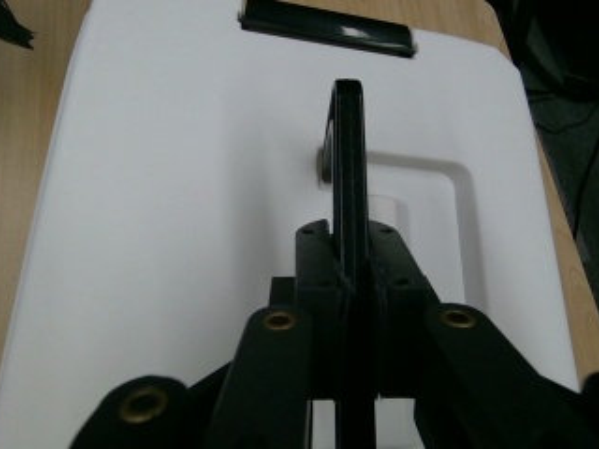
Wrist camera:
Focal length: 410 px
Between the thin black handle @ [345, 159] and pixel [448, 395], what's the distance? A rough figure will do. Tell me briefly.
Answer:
Measured in 3D, the distance from the thin black handle @ [345, 159] to pixel [448, 395] is 0.06 m.
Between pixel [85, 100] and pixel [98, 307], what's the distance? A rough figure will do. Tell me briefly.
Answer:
Measured in 3D, the distance from pixel [85, 100] to pixel [98, 307] is 0.09 m.
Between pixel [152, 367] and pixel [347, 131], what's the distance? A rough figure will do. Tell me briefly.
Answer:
Measured in 3D, the distance from pixel [152, 367] to pixel [347, 131] is 0.09 m.
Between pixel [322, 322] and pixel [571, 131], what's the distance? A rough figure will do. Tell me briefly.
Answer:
Measured in 3D, the distance from pixel [322, 322] to pixel [571, 131] is 1.62 m.
